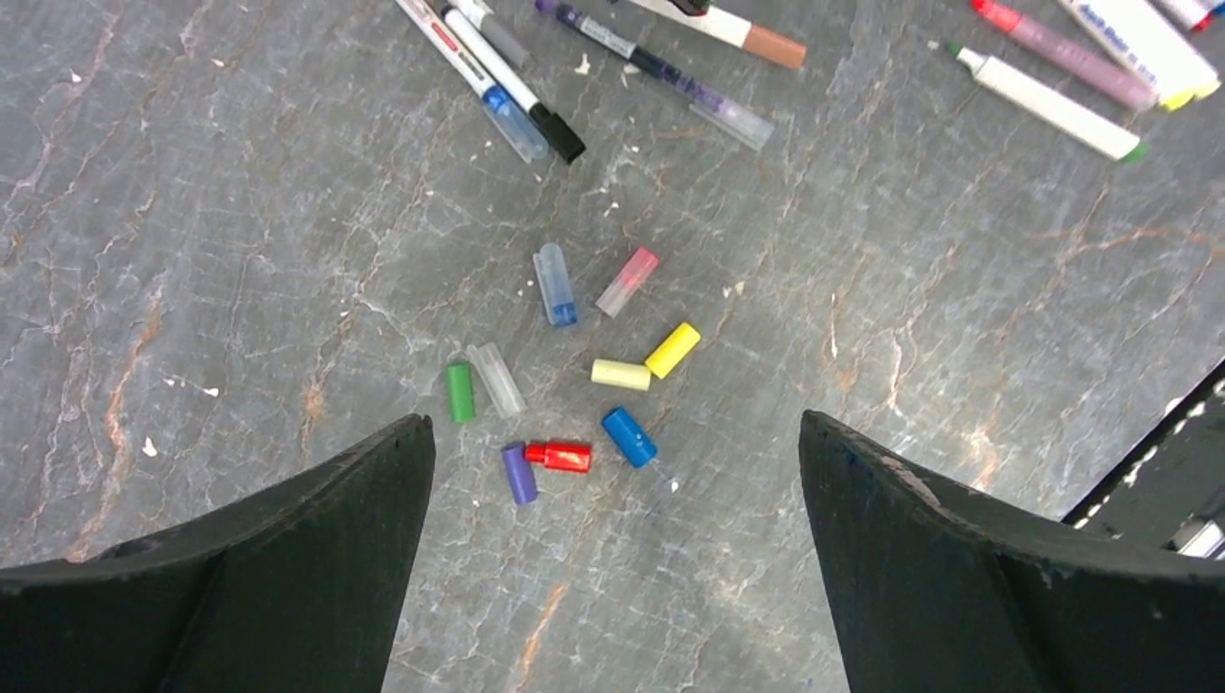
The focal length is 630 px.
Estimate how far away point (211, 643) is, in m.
0.07
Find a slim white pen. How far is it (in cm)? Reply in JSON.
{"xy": [997, 75], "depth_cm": 31.5}
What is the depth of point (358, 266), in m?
0.34
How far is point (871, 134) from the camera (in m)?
0.33
